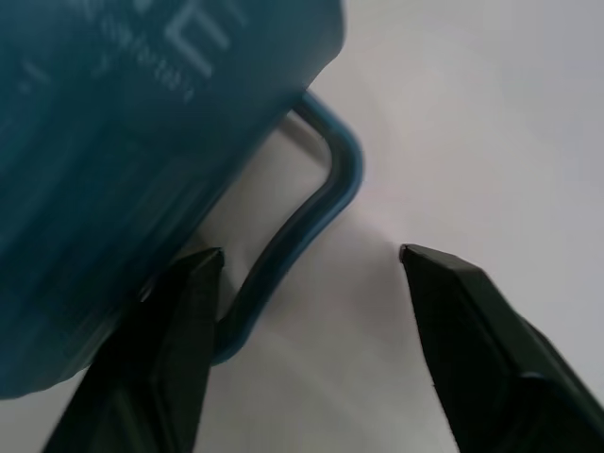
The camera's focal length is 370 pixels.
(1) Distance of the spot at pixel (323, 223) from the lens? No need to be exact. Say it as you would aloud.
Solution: Ten centimetres.
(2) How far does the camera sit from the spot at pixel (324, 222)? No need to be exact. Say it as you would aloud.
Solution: Ten centimetres.
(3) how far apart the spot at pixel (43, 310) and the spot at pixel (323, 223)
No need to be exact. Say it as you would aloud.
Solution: Six centimetres.
